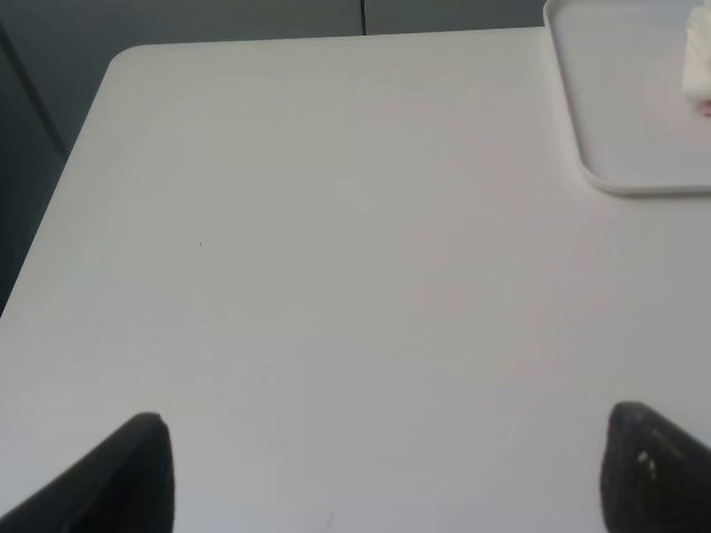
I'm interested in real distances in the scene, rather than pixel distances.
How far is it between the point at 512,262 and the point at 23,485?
0.294 m

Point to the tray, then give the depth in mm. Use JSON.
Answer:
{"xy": [623, 122], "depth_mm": 484}

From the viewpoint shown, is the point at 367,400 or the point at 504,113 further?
the point at 504,113

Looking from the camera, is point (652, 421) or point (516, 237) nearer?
point (652, 421)

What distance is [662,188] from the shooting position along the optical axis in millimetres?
438

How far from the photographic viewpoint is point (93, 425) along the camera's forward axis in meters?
0.361

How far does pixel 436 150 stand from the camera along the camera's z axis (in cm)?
48.5

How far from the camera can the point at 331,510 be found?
0.324 metres

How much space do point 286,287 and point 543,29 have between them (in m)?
0.326

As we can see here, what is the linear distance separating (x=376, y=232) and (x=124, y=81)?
10.56 inches

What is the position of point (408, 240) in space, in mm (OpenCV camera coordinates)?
(30, -19, 432)

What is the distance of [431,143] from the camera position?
490 millimetres

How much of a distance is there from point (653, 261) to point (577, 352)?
8.4 centimetres

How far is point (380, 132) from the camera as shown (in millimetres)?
502

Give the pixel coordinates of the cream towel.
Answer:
[700, 66]

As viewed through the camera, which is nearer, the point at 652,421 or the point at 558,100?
the point at 652,421

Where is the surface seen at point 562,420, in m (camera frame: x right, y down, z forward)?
(0.102, 0.076, 0.345)

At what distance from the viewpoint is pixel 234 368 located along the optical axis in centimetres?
37.9

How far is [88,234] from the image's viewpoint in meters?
0.451
